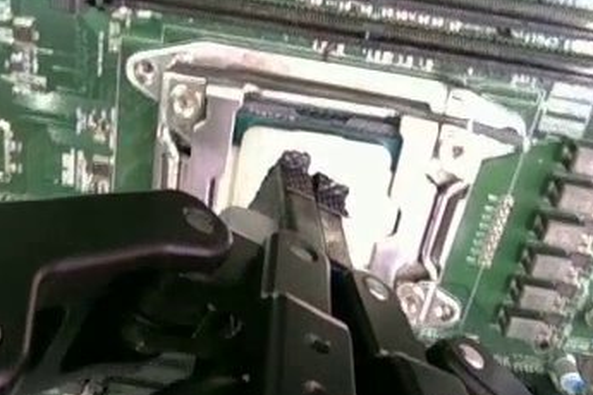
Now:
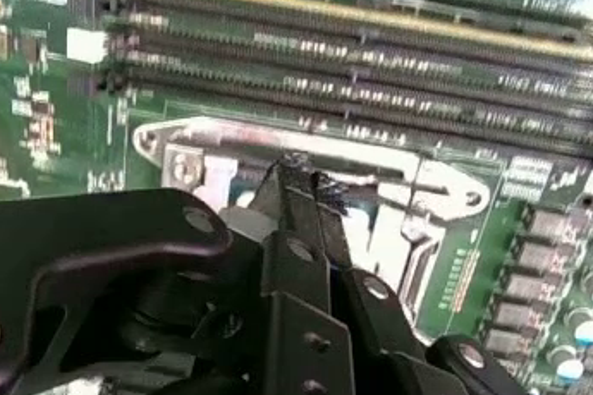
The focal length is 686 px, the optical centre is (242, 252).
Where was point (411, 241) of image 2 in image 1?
[438, 184]
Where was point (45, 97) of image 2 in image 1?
[29, 22]
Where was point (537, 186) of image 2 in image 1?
[579, 119]
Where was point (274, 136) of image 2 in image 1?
[284, 64]
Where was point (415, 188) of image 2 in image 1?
[442, 122]
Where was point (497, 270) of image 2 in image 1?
[532, 219]
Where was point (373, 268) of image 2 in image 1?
[395, 215]
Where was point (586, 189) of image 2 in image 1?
out of view
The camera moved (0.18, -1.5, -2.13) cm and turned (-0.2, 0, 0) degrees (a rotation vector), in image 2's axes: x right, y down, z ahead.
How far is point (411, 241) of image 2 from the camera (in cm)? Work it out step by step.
Match in image 1: (438, 184)
Lens distortion: small
With the camera's turn undone = (438, 184) rotated by (0.2, 0, 0) degrees = (438, 182)
Disparity in y = 182 - 241 = -59 px
Pixels from centre = 182 - 252 = -70 px
Depth = (focal length · move down - pixels from centre · move ahead) / disparity = (686 · (-1.5) - (-70) · (-2.13)) / (-59) = (-1029 - 149.1) / (-59) = -1178.1 / (-59) = 20.0 cm
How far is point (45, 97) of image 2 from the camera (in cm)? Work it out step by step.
Match in image 1: (29, 22)
Lens distortion: small
With the camera's turn undone = (29, 22) rotated by (0.2, 0, 0) degrees = (29, 19)
Disparity in y = 19 - 97 = -78 px
Pixels from centre = 19 - 252 = -233 px
Depth = (focal length · move down - pixels from centre · move ahead) / disparity = (686 · (-1.5) - (-233) · (-2.13)) / (-78) = (-1029 - 496.29) / (-78) = -1525.29 / (-78) = 19.6 cm
